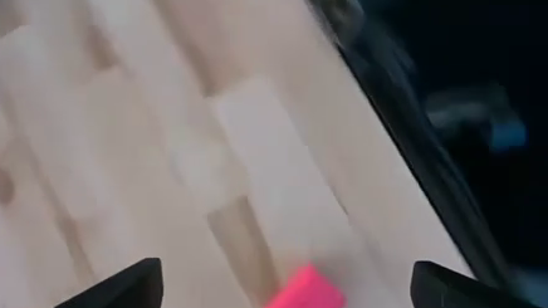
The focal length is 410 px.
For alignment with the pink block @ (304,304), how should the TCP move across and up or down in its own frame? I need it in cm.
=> Move the gripper 2.1 centimetres to the right and 7.4 centimetres down.
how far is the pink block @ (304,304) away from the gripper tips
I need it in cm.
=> It's 13.2 centimetres.
